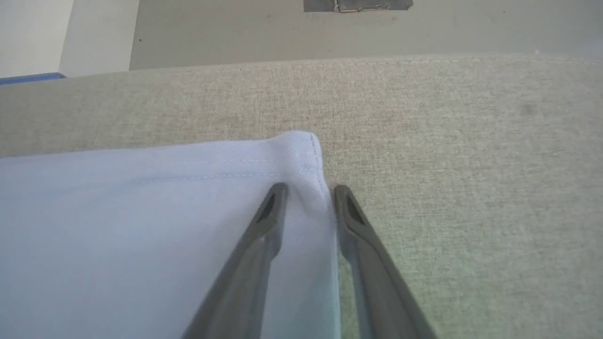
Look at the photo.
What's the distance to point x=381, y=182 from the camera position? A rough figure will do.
From where the picture was taken, point x=381, y=182 is about 121 millimetres away.
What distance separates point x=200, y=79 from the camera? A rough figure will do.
Along the camera's viewing axis, point x=200, y=79 is 139 millimetres out.
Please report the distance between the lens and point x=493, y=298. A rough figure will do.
The camera sees point x=493, y=298 at a depth of 106 millimetres.
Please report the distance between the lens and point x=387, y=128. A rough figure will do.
The camera is separated from point x=387, y=128 by 131 millimetres.
